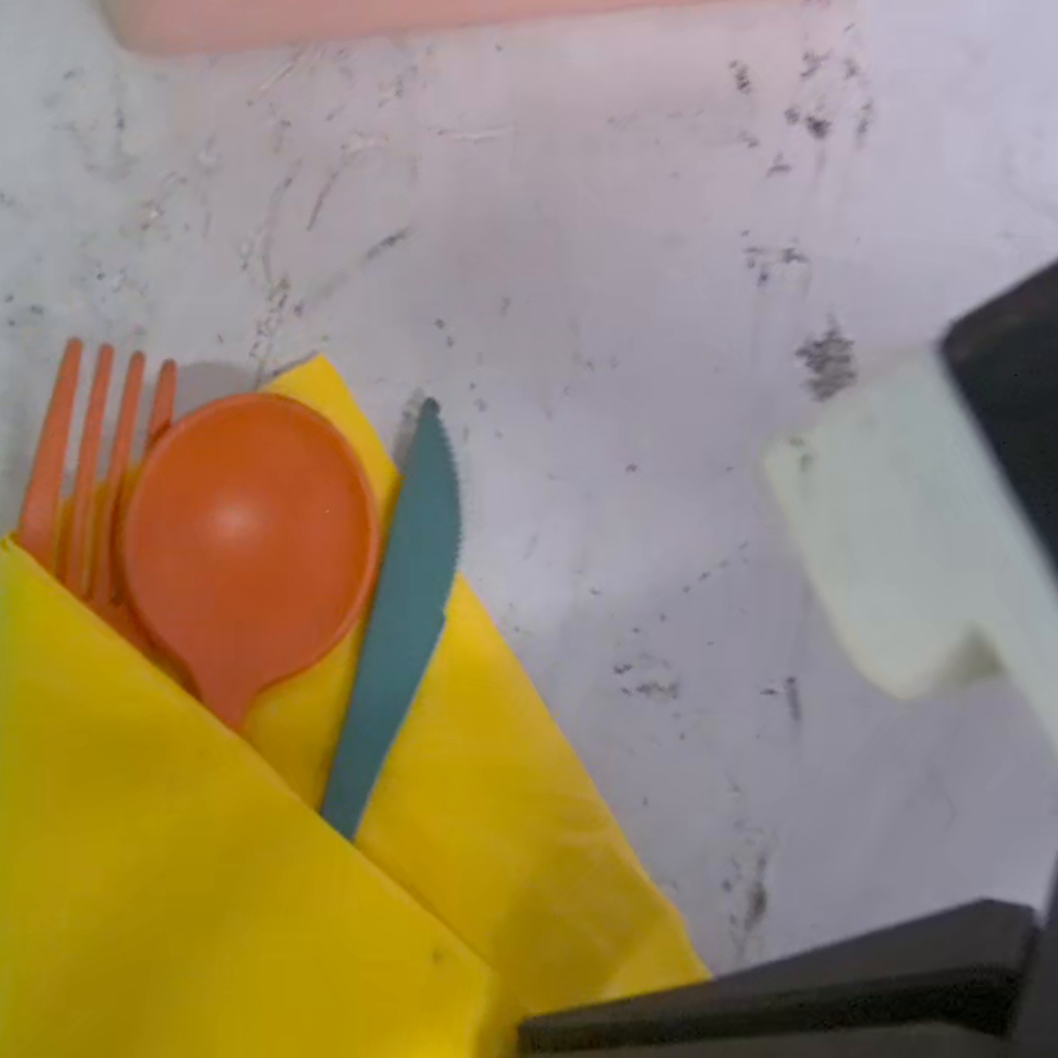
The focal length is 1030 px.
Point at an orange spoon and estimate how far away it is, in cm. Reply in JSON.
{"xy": [250, 515], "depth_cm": 16.9}
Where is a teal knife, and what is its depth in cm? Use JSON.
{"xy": [422, 535], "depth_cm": 18.9}
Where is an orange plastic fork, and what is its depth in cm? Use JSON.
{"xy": [67, 515], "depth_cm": 16.9}
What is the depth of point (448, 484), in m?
0.193
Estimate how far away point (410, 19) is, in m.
0.205
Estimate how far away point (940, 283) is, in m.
0.248
